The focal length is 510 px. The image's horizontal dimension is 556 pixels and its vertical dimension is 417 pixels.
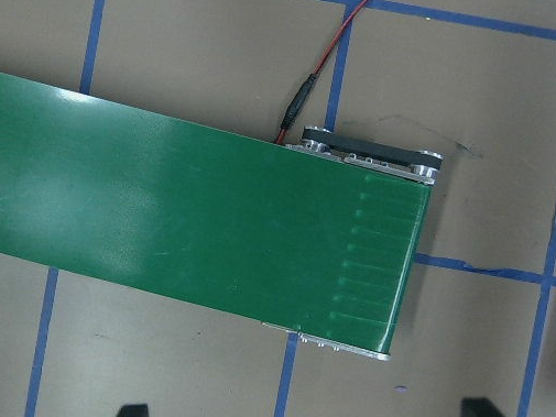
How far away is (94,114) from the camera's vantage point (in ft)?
1.440

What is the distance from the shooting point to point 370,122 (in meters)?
0.508

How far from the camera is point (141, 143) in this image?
43.9cm

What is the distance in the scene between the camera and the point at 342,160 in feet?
1.446

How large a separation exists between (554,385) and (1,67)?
636mm

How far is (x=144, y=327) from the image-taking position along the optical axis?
0.503 m

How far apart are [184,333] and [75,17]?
0.333m

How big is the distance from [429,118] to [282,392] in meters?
0.310

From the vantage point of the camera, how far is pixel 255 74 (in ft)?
1.662

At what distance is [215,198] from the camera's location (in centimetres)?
43.9

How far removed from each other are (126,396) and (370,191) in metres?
0.314

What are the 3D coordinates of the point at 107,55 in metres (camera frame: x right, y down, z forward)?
(-0.169, -0.152, 0.504)

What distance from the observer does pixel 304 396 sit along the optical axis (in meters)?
0.505

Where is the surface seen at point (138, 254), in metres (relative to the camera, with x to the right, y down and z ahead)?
(-0.121, 0.040, 0.437)

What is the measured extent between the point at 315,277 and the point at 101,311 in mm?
222

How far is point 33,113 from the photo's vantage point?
43.8 cm

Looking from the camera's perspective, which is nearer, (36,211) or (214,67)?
(36,211)

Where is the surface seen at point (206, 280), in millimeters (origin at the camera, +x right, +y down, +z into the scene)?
(-62, 62, 437)

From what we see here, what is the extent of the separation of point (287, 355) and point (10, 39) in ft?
1.375

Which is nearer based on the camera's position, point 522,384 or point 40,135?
point 40,135

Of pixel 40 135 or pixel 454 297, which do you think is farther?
pixel 454 297
